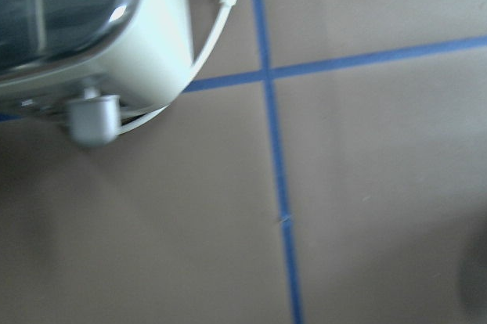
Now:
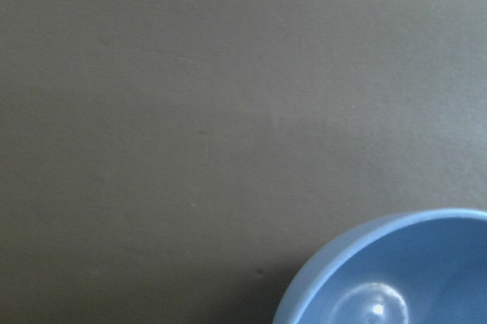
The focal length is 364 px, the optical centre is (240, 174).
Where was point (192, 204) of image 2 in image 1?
[465, 185]
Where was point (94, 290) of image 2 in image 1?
[428, 239]
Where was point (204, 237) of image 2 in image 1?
[475, 200]
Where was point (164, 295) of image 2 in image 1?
[462, 233]
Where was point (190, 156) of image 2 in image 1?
[458, 161]
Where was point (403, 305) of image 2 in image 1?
out of view
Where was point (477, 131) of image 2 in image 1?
out of view
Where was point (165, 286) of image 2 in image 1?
[462, 229]
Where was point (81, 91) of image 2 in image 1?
[400, 145]
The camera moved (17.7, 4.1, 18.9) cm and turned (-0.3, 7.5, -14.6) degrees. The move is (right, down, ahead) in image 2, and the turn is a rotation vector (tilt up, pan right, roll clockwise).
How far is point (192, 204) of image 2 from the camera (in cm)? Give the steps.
Match in image 1: (465, 185)
Lens distortion: small
Corrected for the turn = (465, 185) rotated by (0.3, -7.5, 14.6) degrees = (395, 229)
Shift in x = 395 − 192 = 203 px
Pixels from centre = 395 − 240 = 155 px
Depth = (focal length × move right − pixels from centre × move ahead) ÷ shift = (364 × 17.7 − 155 × 18.9) ÷ 203 = (6442.8 − 2929.5) ÷ 203 = 3513.3 ÷ 203 = 17.3 cm
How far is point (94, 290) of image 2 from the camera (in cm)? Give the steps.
Match in image 1: (428, 239)
Lens distortion: small
Corrected for the turn = (428, 239) rotated by (0.3, -7.5, 14.6) degrees = (351, 271)
Shift in x = 351 − 94 = 257 px
Pixels from centre = 351 − 240 = 111 px
Depth = (focal length × move right − pixels from centre × move ahead) ÷ shift = (364 × 17.7 − 111 × 18.9) ÷ 257 = (6442.8 − 2097.9) ÷ 257 = 4344.9 ÷ 257 = 16.9 cm
